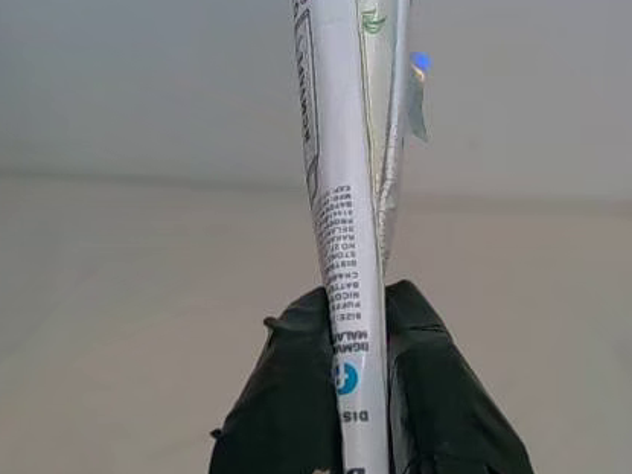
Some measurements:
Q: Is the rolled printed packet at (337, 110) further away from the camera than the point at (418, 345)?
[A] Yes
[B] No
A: A
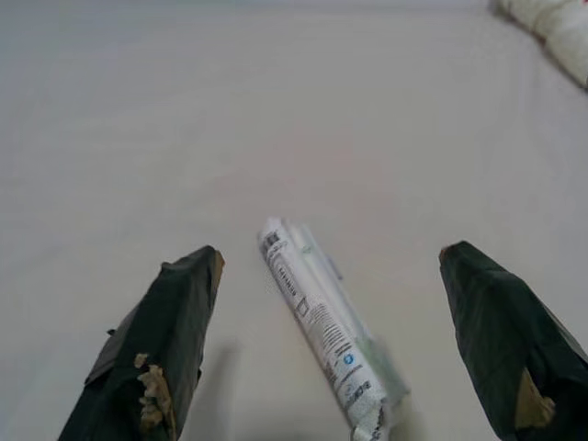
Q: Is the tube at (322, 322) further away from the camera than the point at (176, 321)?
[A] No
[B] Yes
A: B
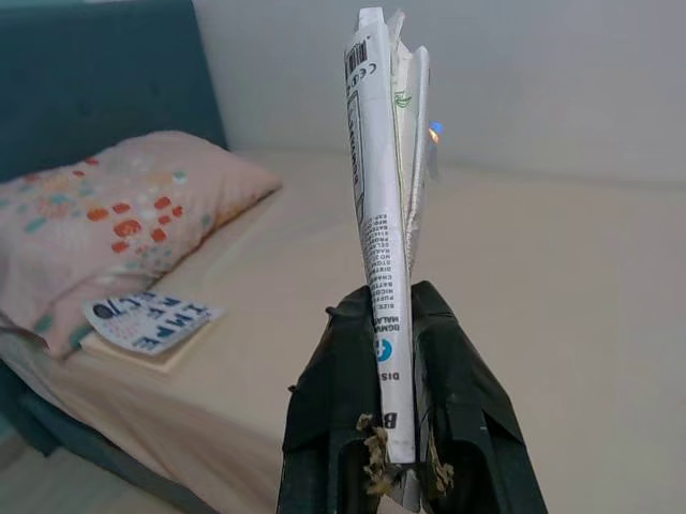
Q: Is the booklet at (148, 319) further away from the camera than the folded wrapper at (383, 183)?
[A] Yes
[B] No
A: A
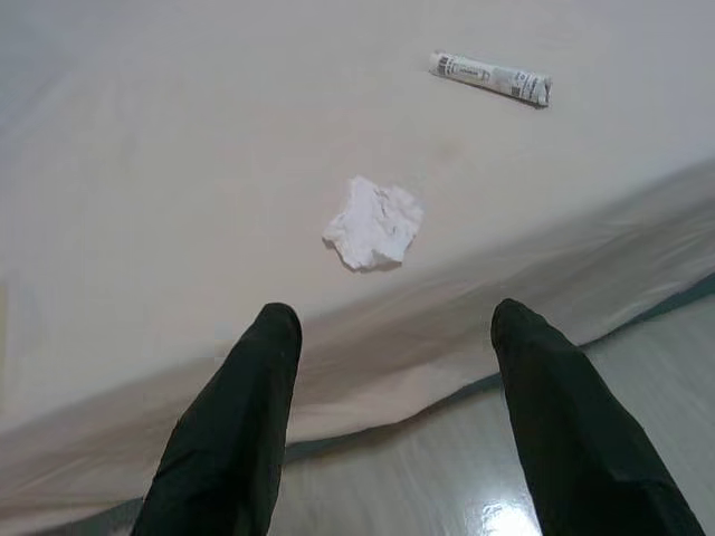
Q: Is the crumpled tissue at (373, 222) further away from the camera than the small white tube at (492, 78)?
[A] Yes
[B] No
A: B
